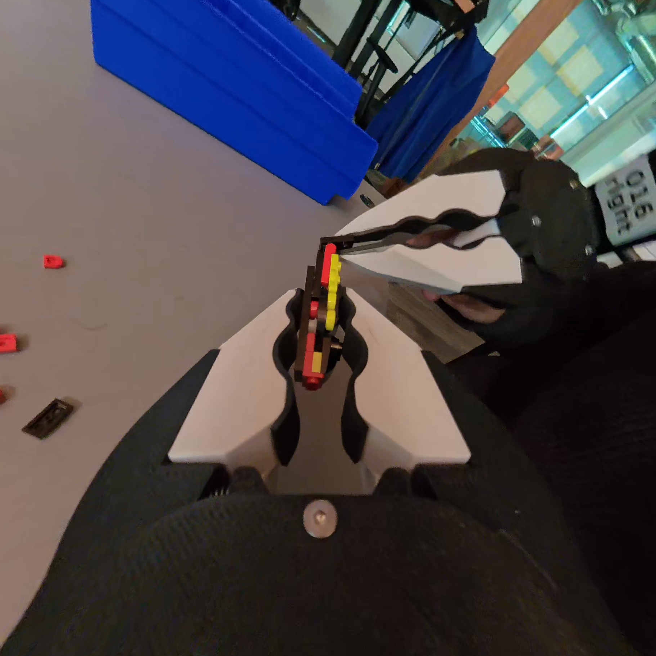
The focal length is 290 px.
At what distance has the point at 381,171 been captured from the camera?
1727mm

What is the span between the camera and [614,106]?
411.6 cm

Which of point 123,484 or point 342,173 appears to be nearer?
point 123,484

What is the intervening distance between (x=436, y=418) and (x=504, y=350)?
33.5 cm

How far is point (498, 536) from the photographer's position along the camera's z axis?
0.053m

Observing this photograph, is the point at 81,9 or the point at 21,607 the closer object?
the point at 21,607

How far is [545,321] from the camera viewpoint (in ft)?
0.998

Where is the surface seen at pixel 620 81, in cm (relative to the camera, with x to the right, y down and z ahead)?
(410.1, -346.5, 401.0)

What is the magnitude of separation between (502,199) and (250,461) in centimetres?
17.8

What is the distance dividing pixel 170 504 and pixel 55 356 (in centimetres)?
13.8

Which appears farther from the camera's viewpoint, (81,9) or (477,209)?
(81,9)

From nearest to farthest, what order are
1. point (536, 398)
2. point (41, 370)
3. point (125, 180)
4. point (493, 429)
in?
point (493, 429)
point (41, 370)
point (125, 180)
point (536, 398)

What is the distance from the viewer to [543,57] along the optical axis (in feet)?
14.125

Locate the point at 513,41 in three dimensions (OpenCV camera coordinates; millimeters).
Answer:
(1230, -1907, 1885)

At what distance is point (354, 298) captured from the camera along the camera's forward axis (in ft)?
0.404

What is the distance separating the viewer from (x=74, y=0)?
0.987ft

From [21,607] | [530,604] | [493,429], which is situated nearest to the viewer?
[530,604]

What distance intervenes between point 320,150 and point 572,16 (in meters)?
6.533

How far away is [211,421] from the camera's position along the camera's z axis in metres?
0.072

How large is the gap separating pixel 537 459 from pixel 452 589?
0.218 metres

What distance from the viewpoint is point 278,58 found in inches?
15.87

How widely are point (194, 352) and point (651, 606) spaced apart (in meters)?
0.253

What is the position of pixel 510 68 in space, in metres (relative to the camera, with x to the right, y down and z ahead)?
(1.256, -1.787, 1.959)
